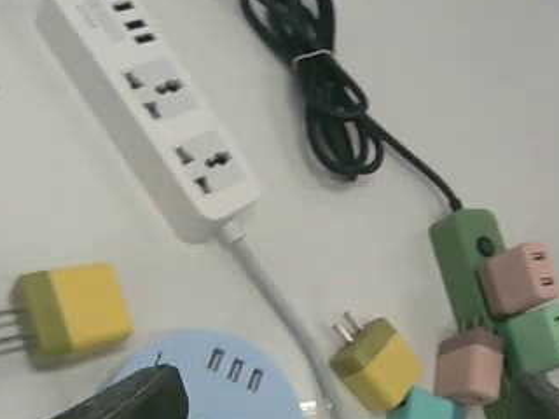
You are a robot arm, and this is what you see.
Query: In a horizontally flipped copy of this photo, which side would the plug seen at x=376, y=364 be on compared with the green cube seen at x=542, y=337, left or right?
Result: Right
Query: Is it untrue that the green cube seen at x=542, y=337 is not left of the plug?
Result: No
